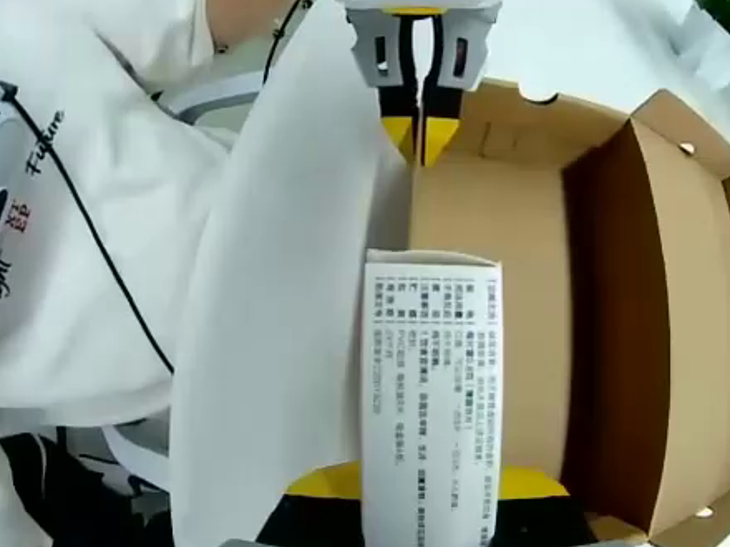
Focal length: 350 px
In this picture, how far from the camera is the box at 667,300? No need to be exact. Reply in plain English. -> 6 in or so.
Determine whether the raised lid at 700,334 is positioned farther from the camera than the pack at 425,451. True or false? -> True.
In terms of distance to the camera, which is greater: the surface at 714,285 or the surface at 150,327? Reply in plain English. -> My answer is the surface at 150,327.
